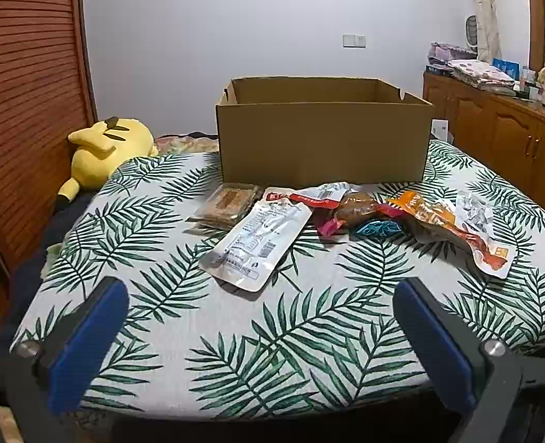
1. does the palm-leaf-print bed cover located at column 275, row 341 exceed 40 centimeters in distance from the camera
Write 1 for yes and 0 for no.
0
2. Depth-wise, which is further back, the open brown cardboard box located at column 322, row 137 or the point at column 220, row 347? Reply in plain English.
The open brown cardboard box located at column 322, row 137 is the more distant one.
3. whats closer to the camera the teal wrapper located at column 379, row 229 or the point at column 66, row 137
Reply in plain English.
Going with the teal wrapper located at column 379, row 229.
